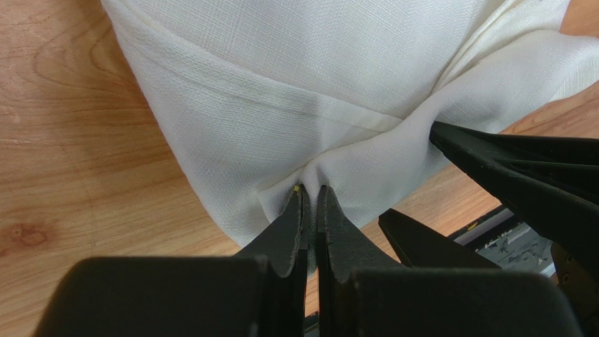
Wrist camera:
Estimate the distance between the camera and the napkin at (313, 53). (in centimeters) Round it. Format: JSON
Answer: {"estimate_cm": 13}
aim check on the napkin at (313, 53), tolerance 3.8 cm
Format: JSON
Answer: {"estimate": false}
